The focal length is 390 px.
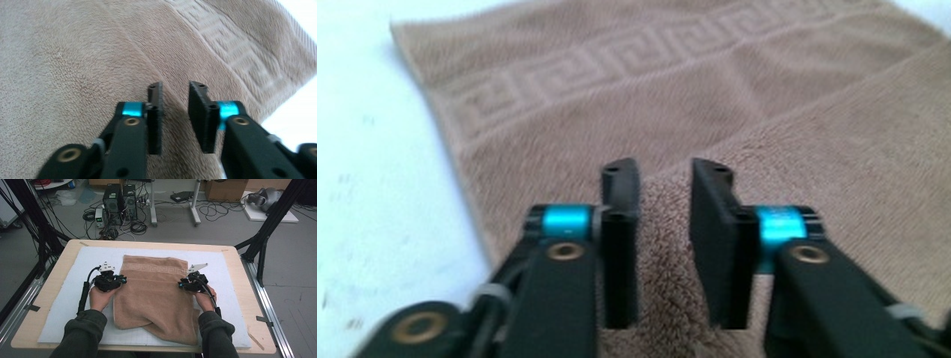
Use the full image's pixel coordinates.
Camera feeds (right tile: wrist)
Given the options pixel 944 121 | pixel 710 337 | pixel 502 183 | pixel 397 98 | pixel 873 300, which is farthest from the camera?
pixel 944 121

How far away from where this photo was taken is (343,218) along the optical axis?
152 mm

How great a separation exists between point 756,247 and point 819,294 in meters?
0.019

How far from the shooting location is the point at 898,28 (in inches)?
11.26

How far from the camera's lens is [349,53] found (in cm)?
20.6

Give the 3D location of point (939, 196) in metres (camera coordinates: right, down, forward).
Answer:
(0.148, 0.008, 0.188)

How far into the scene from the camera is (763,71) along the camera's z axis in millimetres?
240

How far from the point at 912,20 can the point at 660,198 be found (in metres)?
0.265

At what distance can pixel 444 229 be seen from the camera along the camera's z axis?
155 millimetres

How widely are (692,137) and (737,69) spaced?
0.067 meters

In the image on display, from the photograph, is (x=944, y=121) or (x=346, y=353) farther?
(x=944, y=121)

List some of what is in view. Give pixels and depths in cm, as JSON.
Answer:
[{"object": "brown towel", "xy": [745, 75], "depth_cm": 23.6}]

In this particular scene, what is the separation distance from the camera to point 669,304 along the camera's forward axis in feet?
0.434

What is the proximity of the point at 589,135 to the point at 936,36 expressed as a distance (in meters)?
0.268

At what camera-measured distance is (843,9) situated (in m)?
0.295

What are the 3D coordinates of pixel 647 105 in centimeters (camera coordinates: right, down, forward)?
(0.8, -4.0, 21.0)

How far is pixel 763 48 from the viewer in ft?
0.835

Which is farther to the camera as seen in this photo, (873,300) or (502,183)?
(502,183)
